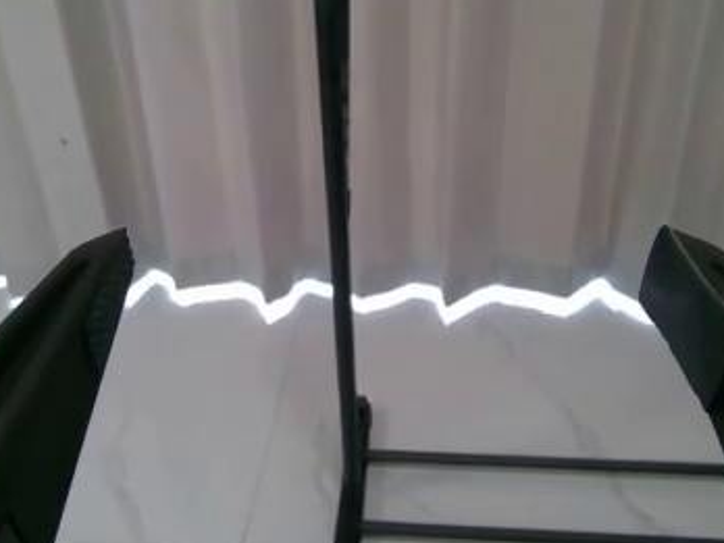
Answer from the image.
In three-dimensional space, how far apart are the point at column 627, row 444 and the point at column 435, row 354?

1.2 feet.

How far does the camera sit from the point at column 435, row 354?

4.4 feet.

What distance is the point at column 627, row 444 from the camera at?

3.7 feet.

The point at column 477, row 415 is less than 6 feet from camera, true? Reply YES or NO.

YES.

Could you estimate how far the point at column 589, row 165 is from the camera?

4.5 feet.

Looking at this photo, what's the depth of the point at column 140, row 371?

4.2 feet.

